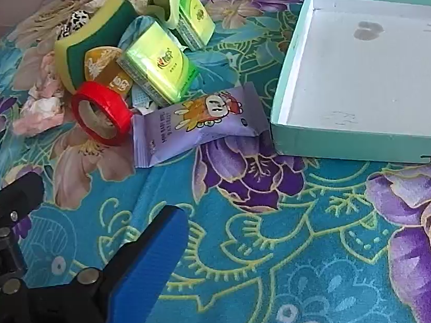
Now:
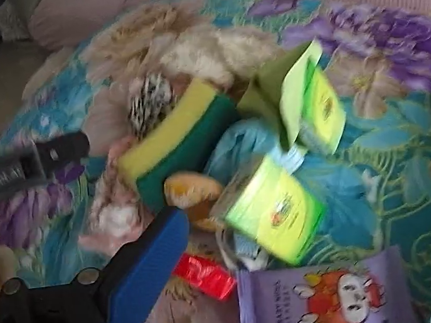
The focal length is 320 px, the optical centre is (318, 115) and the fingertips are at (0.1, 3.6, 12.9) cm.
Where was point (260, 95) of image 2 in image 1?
[153, 5]
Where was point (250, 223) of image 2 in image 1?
[142, 60]
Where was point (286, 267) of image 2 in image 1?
[169, 104]
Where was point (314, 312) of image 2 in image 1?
[187, 118]
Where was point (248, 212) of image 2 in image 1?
[141, 51]
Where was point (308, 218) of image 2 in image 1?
[184, 70]
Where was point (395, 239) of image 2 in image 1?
[250, 81]
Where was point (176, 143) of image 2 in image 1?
[95, 30]
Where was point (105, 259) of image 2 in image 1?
[34, 134]
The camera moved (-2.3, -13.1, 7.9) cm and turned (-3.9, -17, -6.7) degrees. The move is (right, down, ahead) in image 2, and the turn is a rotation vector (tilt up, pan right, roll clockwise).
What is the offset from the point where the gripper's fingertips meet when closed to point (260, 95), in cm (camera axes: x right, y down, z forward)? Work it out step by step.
Match in image 1: (153, 5)
Lens distortion: too large to triangulate
Estimated depth: about 22.7 cm
Right of the camera = (x - centre x) * depth / focal length = (260 - 318) * 22.7 / 320 = -4.1 cm
Down from the camera = (y - centre y) * depth / focal length = (95 - 115) * 22.7 / 320 = -1.4 cm
Offset = (right, down, depth) - fingertips = (-4.1, -1.4, 22.7) - (0.1, 3.6, 12.9) = (-4.2, -5.0, 9.8) cm
Would closing now pinch that exact spot? no
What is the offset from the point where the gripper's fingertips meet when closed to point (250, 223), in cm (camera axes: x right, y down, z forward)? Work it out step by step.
Match in image 1: (142, 60)
Lens distortion: too large to triangulate
Estimated depth: about 16.9 cm
Right of the camera: about -3.8 cm
Down from the camera: about 6.0 cm
Offset = (right, down, depth) - fingertips = (-3.8, 6.0, 16.9) - (0.1, 3.6, 12.9) = (-3.9, 2.4, 4.0) cm
Would closing now pinch that exact spot? no
